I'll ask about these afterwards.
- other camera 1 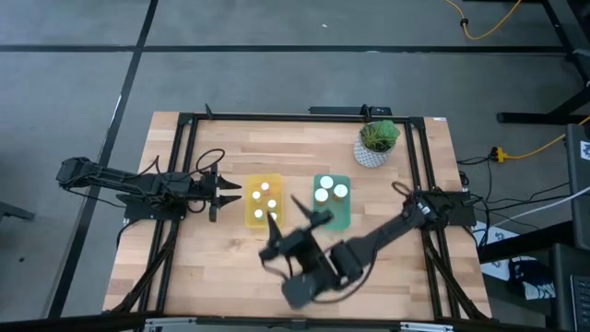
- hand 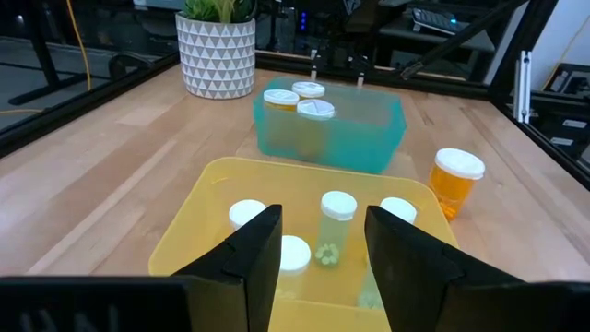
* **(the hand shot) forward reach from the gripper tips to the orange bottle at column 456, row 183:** 17 cm
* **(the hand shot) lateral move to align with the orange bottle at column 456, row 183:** Right: 15 cm
